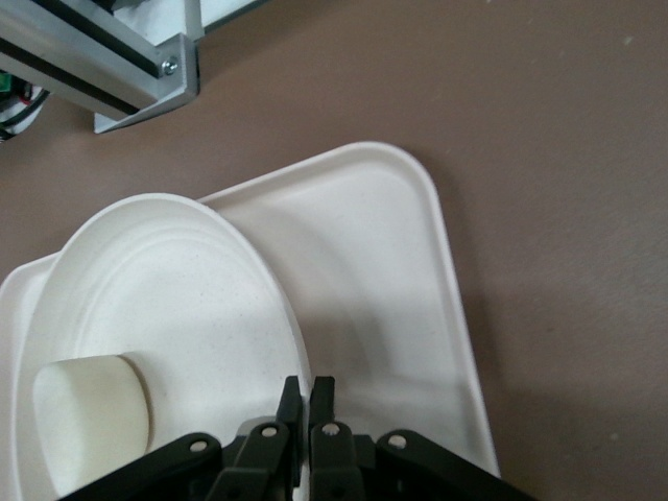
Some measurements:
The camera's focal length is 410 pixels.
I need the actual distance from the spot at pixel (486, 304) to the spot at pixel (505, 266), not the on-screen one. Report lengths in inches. 0.6
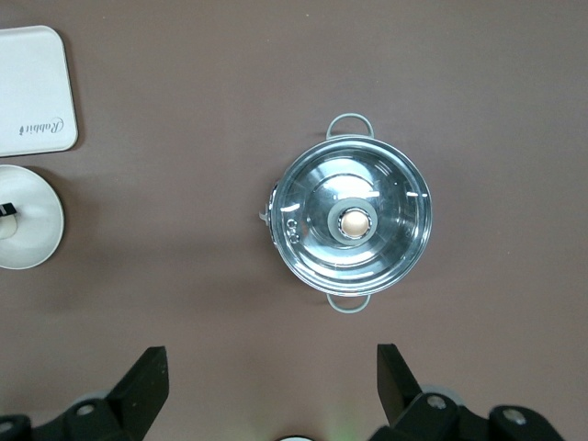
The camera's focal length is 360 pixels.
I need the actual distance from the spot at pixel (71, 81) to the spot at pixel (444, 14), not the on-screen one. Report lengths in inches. 26.8
